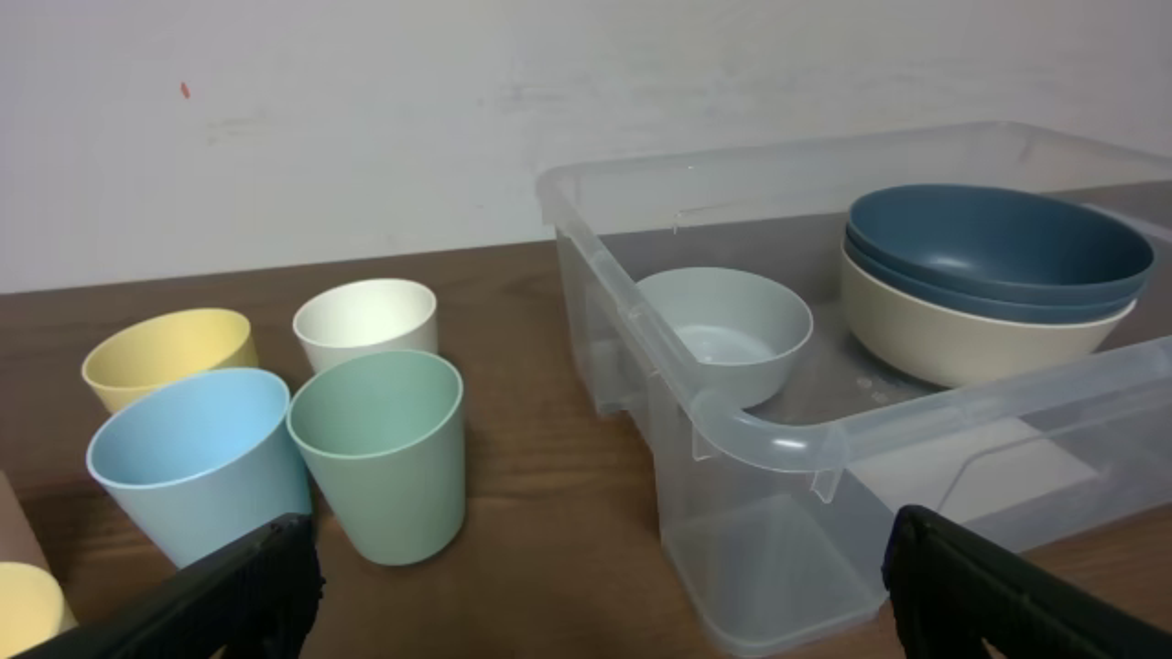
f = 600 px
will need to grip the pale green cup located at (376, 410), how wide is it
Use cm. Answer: 6.9
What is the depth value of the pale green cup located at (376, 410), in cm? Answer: 30.8
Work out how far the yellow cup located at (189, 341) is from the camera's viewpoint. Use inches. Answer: 13.2
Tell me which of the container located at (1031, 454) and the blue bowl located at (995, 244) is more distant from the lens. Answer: blue bowl
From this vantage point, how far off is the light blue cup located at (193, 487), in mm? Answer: 231
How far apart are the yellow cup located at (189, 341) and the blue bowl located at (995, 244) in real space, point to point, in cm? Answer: 52.9
